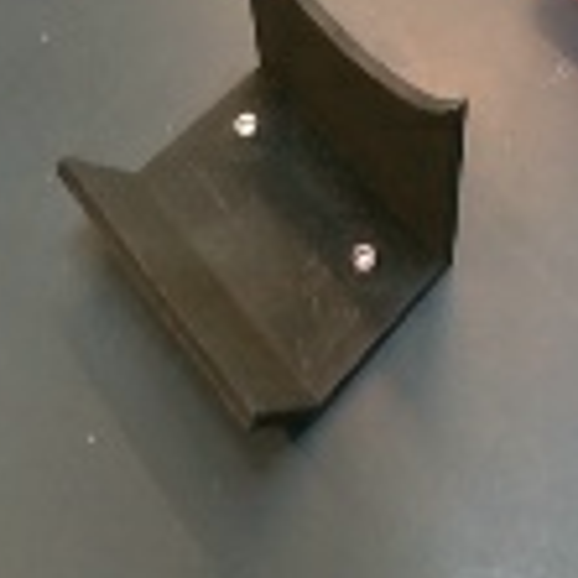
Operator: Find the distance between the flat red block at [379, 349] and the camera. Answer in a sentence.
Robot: I can't spot any flat red block.
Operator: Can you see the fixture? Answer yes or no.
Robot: Yes.
